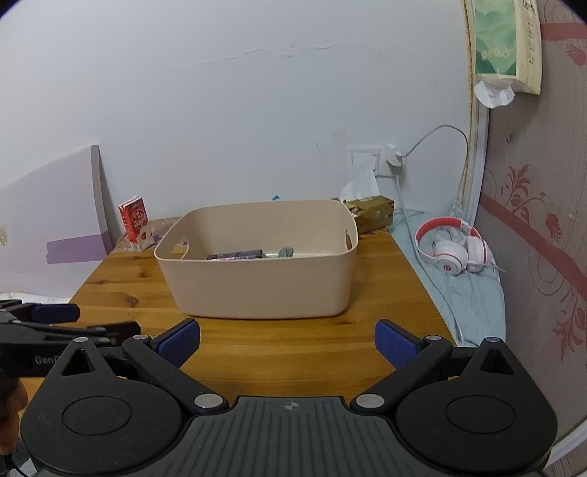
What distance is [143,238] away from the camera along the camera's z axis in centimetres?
63.0

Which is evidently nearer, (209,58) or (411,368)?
(411,368)

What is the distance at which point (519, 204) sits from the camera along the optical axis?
0.51 meters

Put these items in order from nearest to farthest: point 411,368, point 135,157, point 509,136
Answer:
1. point 411,368
2. point 509,136
3. point 135,157

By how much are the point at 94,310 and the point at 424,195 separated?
930 mm

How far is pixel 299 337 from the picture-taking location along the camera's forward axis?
1.240ft

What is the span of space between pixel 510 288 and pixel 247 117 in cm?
86.1

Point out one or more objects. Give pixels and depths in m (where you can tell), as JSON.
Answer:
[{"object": "tissue pack", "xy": [506, 44]}, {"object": "gold tissue box", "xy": [374, 217], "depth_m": 0.619}]

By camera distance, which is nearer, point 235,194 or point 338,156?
point 338,156

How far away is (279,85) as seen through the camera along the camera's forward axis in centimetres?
62.3

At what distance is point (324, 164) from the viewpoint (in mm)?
739

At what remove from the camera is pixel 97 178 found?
70.9cm

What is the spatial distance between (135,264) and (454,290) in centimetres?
75.6

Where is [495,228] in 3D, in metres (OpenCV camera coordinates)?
(0.598, -0.086, 0.633)

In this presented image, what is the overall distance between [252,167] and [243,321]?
0.49m

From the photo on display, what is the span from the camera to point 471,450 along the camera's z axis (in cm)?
3.5

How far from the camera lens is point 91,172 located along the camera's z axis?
0.68 m

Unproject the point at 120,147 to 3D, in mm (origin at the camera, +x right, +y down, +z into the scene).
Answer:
(-542, -353, 699)
